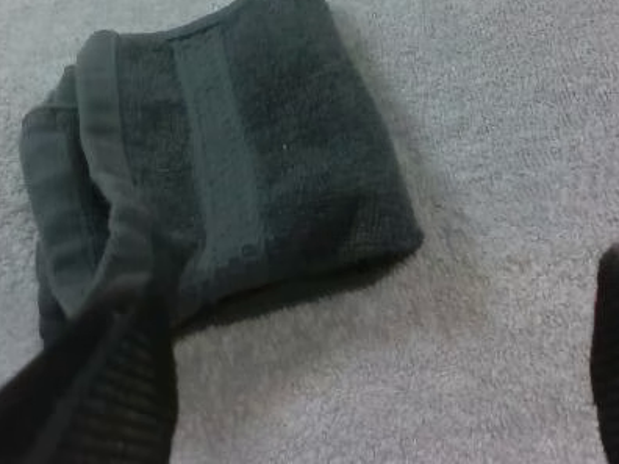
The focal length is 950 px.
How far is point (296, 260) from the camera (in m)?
0.348
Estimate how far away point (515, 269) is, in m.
0.351
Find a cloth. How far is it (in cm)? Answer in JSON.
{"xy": [210, 158], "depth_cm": 36.5}
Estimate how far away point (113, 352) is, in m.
0.091
